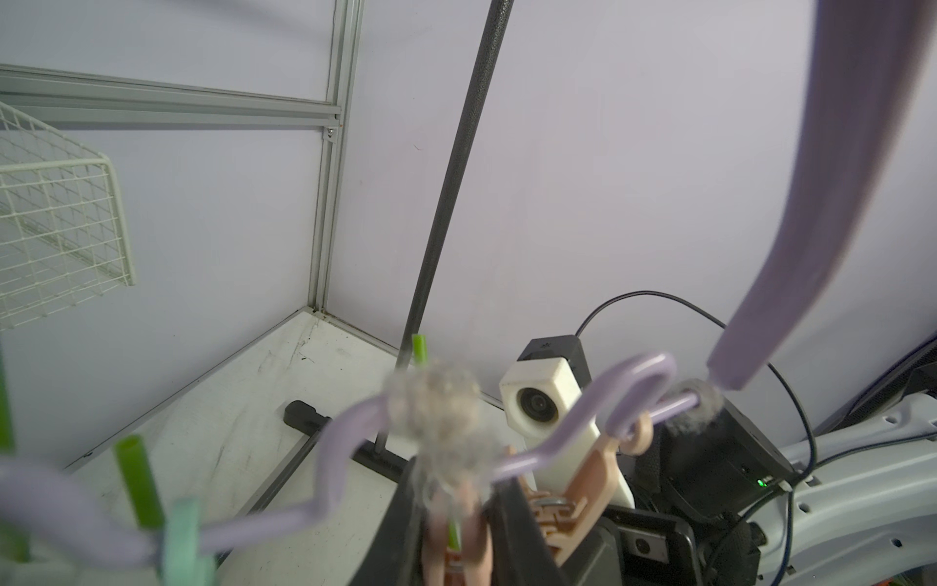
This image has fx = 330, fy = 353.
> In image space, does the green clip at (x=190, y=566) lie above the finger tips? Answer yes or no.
no
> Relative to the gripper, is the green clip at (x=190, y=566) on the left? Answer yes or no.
yes
